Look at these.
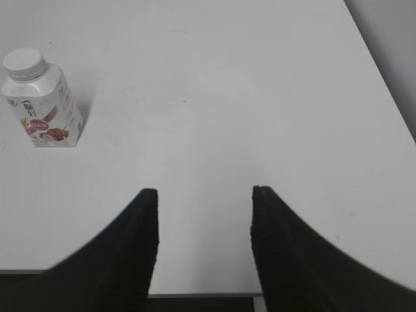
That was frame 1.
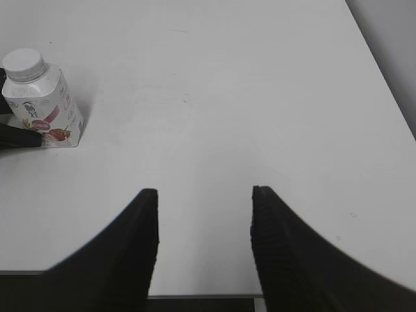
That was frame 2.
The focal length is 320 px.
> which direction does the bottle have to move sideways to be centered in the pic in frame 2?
right
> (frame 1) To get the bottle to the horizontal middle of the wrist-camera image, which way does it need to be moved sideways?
right
